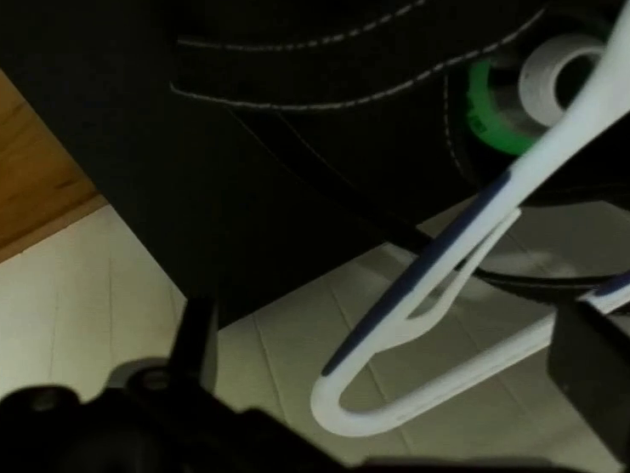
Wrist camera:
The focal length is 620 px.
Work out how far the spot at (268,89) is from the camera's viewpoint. Estimated at 23.8cm.
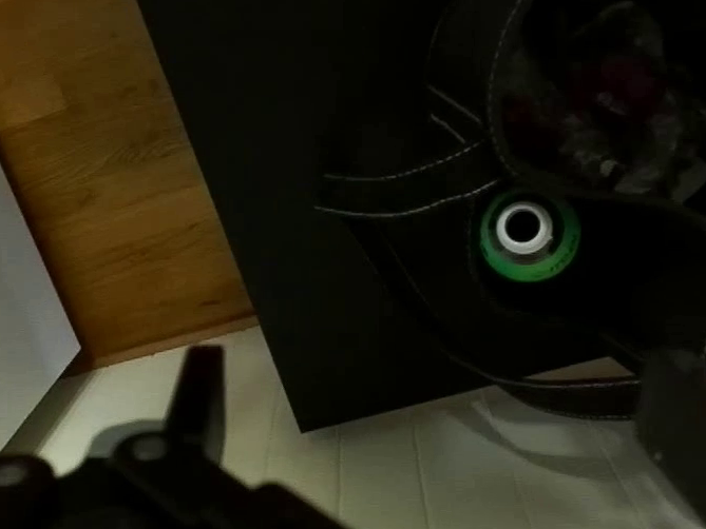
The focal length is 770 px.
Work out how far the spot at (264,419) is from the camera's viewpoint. Estimated at 93.1cm.
